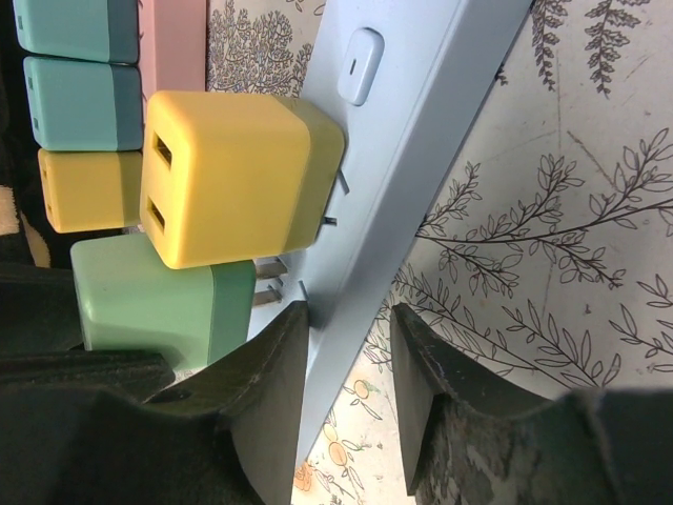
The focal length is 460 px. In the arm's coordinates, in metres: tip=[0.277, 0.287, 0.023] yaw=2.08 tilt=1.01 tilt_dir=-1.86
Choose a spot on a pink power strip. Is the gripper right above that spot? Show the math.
Pink power strip: pixel (185, 25)
Going straight down, the gripper lands at: (349, 313)
Gap right in the picture ≈ -0.120 m
Gap up in the picture ≈ 0.112 m
Picture right, in the arm's axes = (cos(yaw), sin(yaw)) = (cos(2.08), sin(2.08)) = (-0.487, 0.873)
Picture up, in the arm's axes = (-sin(yaw), cos(yaw)) = (-0.873, -0.487)
Move = gap right × picture right + gap up × picture up = -0.120 × (-0.487, 0.873) + 0.112 × (-0.873, -0.487) = (-0.039, -0.159) m
Goal = tip + move = (0.277, 0.287) + (-0.039, -0.159) = (0.238, 0.128) m
Distance to move = √((-0.039)² + (-0.159)²) = 0.164 m
Lined up (within 0.02 m)? 0.164 ≥ 0.02, so no
